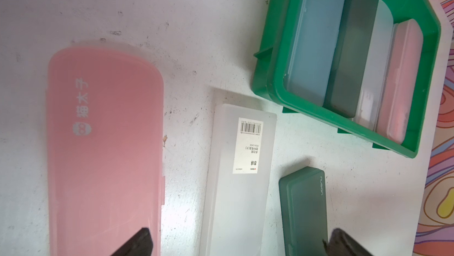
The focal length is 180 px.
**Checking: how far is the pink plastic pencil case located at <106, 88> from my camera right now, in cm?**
Roughly 13.9 cm

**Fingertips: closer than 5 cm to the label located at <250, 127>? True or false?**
False

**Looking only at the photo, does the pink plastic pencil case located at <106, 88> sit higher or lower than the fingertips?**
Higher

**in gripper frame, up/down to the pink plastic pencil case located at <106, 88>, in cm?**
5.5 cm up

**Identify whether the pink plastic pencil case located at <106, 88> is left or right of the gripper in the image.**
Left

